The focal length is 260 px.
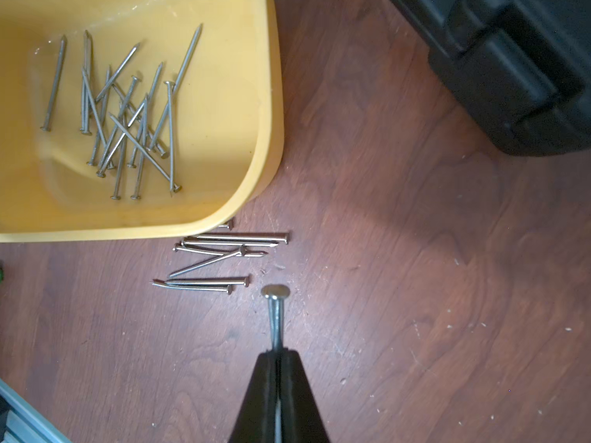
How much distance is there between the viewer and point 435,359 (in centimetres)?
16.9

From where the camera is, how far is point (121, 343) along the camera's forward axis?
8.99 inches

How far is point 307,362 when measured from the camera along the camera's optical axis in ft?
0.616

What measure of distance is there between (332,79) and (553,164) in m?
0.123

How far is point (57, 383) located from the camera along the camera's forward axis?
0.839 ft

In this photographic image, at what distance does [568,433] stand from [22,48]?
1.466 ft

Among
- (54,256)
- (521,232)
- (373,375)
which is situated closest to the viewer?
(521,232)

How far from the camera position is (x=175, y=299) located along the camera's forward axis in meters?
0.208

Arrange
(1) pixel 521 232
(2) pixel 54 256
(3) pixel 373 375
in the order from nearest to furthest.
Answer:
1. (1) pixel 521 232
2. (3) pixel 373 375
3. (2) pixel 54 256

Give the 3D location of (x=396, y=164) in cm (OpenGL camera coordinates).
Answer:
(5.9, 3.1, -15.9)

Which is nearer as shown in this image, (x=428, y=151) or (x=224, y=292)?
(x=428, y=151)

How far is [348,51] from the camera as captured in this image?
6.15 inches

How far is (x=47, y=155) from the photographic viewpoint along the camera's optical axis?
216 millimetres

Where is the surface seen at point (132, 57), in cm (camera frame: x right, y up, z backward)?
(-12.1, 11.3, -18.6)

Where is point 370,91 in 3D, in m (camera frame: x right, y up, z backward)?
(0.043, 0.071, -0.156)

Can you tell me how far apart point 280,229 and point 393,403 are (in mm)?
131

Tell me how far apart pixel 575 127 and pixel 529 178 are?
0.066m

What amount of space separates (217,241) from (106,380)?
0.183 metres

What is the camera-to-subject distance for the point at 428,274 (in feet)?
0.536

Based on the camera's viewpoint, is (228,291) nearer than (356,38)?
No

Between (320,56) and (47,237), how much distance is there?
0.610 feet

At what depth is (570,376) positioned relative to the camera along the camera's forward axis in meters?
0.155

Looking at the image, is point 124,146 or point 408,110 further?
point 124,146
